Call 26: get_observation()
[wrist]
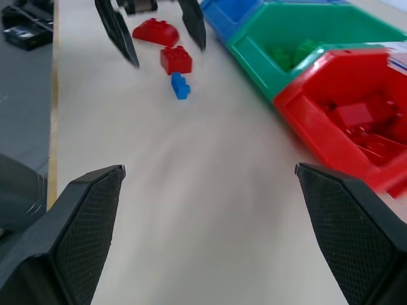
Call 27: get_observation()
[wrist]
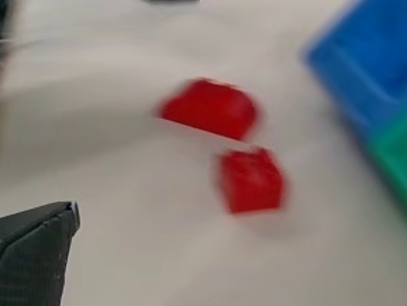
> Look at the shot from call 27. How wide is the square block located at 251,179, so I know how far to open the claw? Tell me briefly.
36 mm wide.
